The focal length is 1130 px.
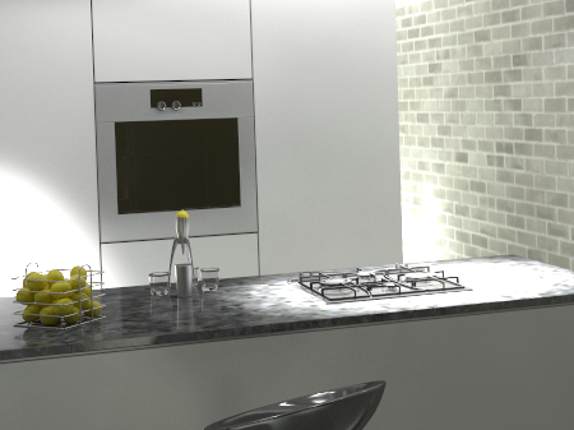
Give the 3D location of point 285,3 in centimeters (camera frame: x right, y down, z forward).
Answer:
(-1, -97, 516)

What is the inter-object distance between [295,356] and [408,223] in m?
5.24

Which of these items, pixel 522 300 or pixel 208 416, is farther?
pixel 522 300

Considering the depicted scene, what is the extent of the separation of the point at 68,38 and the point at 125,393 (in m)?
2.19

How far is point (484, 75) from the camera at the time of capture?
6980 mm

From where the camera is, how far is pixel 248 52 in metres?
5.14

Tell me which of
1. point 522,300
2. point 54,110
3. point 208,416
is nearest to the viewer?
point 208,416

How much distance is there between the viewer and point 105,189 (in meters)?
5.04

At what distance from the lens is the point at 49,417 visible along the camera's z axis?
317 centimetres

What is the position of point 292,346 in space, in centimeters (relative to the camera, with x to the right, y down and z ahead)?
(2, 38, 332)

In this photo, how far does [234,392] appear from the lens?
3293 mm

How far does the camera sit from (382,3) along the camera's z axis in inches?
208

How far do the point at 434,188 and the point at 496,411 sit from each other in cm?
451

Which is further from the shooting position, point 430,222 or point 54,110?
point 430,222

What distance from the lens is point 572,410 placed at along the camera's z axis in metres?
3.57

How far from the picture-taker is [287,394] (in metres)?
3.33

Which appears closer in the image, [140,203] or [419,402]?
[419,402]

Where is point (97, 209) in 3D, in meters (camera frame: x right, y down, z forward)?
(-0.82, -0.03, 5.04)

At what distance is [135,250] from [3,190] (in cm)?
62

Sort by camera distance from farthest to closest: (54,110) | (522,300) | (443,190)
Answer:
(443,190) → (54,110) → (522,300)

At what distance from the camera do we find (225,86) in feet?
16.8

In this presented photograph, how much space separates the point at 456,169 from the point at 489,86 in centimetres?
79

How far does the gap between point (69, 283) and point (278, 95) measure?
2.01 m
